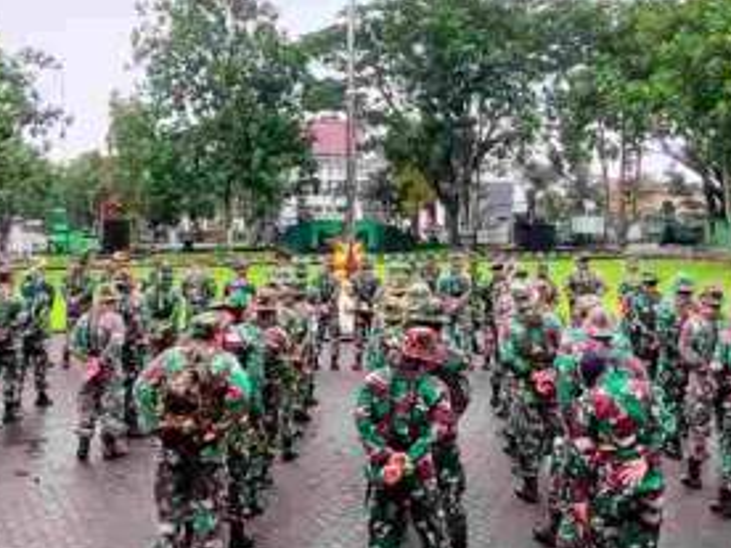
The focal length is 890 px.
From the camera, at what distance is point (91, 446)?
1138 cm

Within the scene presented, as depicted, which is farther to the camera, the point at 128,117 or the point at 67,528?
the point at 128,117

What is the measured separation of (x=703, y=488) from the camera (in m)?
9.69

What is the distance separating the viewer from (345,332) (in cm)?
1868

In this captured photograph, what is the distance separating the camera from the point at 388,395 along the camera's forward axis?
20.3 ft

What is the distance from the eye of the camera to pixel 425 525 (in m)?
6.21

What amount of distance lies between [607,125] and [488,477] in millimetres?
42449

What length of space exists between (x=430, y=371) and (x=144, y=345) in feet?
22.2

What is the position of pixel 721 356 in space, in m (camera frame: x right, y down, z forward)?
(3.23, 0.72, 8.09)

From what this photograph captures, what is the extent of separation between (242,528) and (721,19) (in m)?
31.4

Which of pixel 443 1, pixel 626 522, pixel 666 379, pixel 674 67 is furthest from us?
pixel 443 1

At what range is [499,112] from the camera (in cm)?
4899

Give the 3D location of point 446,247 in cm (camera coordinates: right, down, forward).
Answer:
(477, -167, 5201)

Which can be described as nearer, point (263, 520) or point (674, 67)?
point (263, 520)

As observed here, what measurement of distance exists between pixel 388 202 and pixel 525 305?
56.3 meters

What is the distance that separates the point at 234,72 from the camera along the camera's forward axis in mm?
45833

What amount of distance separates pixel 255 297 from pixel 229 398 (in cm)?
436

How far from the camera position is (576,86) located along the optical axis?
47.4 meters

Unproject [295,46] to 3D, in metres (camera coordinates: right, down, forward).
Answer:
(-3.77, -12.49, 47.93)

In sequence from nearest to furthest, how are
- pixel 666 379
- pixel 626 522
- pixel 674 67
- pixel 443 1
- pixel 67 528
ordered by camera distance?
pixel 626 522, pixel 67 528, pixel 666 379, pixel 674 67, pixel 443 1

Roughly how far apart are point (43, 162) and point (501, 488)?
62.6 metres

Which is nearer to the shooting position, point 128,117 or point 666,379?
point 666,379

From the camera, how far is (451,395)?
6.51m
